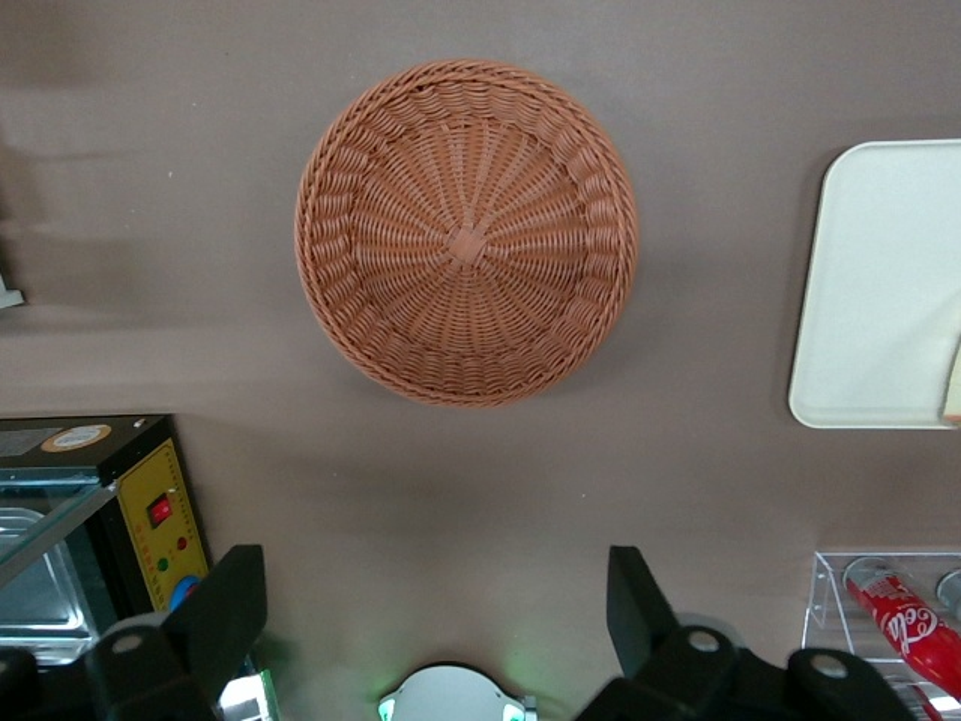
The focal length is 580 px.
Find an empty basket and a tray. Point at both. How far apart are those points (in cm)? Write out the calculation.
Empty basket: at (467, 232), depth ≈ 53.6 cm
Tray: at (886, 287), depth ≈ 53.0 cm
Offset across the image ≈ 38.7 cm
Depth offset = 53.6 − 53.0 = 0.6 cm
Straight-line distance = √(offset across the image² + depth offset²) = √(38.7² + 0.6²) = 38.7 cm
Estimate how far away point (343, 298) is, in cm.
54.2
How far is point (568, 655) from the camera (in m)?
0.71
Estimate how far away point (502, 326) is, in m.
0.56
